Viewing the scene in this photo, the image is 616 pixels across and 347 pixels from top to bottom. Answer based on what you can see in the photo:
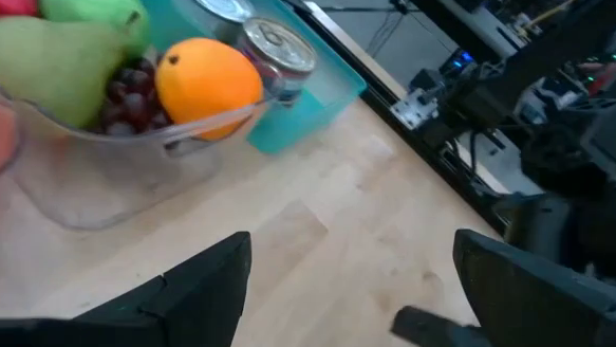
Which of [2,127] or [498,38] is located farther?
[498,38]

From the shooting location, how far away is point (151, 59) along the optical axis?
31.7 cm

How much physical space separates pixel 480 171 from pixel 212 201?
1.675 ft

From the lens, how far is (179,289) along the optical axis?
6.8 centimetres

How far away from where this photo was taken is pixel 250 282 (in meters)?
0.27

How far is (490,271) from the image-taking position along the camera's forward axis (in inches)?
3.30

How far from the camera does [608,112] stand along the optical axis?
0.780ft

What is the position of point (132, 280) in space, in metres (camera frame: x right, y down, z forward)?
(-0.116, 0.071, 0.228)

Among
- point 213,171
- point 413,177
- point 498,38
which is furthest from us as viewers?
point 498,38

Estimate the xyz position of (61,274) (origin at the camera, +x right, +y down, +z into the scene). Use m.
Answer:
(-0.150, 0.062, 0.211)

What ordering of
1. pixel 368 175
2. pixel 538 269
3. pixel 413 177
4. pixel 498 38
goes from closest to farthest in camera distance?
pixel 538 269 → pixel 368 175 → pixel 413 177 → pixel 498 38

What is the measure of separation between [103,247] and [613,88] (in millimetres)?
393

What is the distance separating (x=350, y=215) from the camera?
379 millimetres

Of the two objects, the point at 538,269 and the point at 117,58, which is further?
the point at 117,58

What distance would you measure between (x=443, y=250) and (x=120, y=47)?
0.41 meters

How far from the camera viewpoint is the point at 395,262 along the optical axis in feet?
1.21

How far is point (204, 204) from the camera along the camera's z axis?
0.964 feet

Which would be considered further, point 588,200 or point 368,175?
point 368,175

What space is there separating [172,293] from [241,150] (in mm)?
297

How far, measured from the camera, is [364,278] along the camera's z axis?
33.1cm

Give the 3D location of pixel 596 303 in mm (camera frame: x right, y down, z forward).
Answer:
(51, 23, 58)

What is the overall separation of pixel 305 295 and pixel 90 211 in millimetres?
175

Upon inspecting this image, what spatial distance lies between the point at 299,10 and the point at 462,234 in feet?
2.03
